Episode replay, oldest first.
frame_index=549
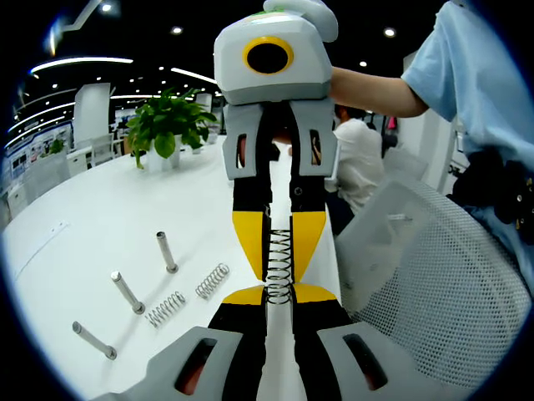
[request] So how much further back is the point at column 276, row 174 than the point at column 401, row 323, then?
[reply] 47.8 centimeters.
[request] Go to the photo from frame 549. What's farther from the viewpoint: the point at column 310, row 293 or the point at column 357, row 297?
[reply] The point at column 357, row 297.
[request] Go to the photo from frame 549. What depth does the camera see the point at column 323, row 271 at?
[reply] 22.7 centimeters.
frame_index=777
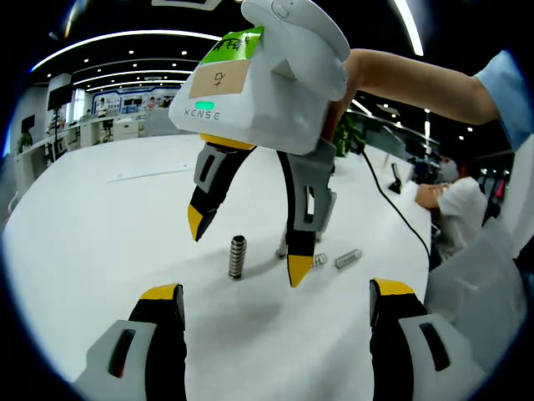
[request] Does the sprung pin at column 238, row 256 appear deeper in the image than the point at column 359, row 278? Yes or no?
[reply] No.
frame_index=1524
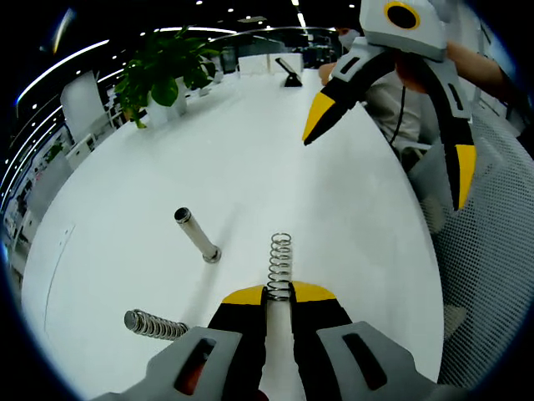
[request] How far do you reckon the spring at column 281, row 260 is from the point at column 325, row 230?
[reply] 4.9 centimeters.
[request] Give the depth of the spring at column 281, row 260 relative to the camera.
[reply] 14.0 centimeters.
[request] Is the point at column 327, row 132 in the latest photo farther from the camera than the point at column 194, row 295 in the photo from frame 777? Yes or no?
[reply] Yes.
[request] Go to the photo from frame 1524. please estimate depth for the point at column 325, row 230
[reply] 15.6 centimeters.
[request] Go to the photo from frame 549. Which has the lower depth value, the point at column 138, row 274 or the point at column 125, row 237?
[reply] The point at column 138, row 274.
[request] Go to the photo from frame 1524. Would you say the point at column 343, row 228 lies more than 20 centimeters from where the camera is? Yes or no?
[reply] No.
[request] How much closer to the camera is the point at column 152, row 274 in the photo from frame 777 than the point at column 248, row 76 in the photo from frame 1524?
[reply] 85.1 centimeters.
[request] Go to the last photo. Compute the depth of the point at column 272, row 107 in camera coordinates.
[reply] 39.7 centimeters.
